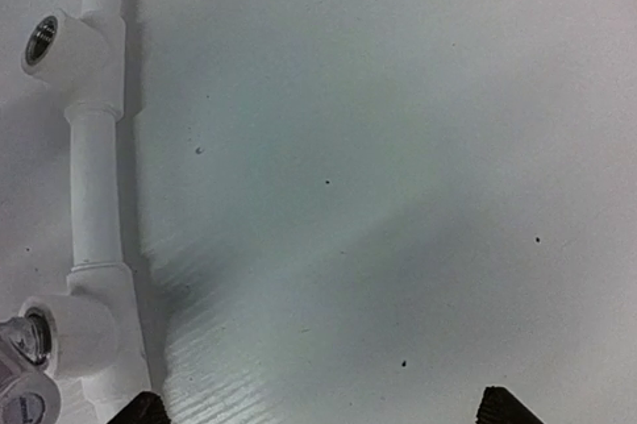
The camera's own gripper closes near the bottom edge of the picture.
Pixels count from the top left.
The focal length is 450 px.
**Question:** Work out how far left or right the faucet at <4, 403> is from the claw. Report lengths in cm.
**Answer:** For the faucet at <4, 403>: 10 cm left.

